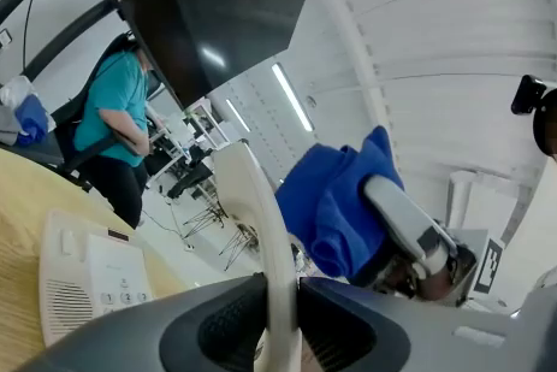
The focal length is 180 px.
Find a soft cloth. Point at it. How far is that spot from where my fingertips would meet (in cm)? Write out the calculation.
Where the fingertips would meet: at (291, 273), depth ≈ 11.0 cm
Soft cloth: at (323, 207), depth ≈ 13.7 cm
Forward = object depth - fingertip depth = 13.7 - 11.0 = 2.7 cm
Right of the fingertips ≈ 2.6 cm
Down from the fingertips ≈ -4.0 cm
Total distance = sqrt(forward^2 + right^2 + down^2) = sqrt(2.7^2 + 2.6^2 + (-4.0)^2) = 5.5 cm
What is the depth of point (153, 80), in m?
1.58
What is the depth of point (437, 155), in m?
1.76
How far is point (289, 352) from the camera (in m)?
0.09
